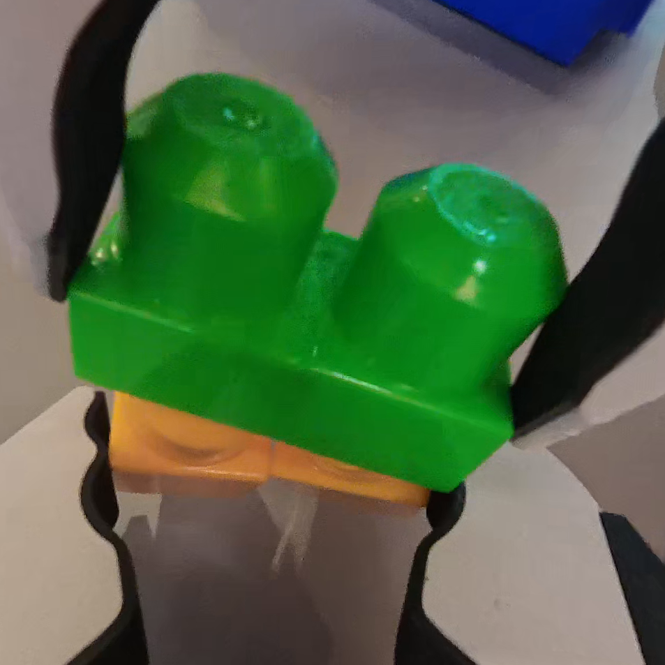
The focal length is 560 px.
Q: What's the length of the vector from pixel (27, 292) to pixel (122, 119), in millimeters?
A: They're about 160 mm apart.
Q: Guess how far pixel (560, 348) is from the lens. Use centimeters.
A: Maybe 7.3 cm.
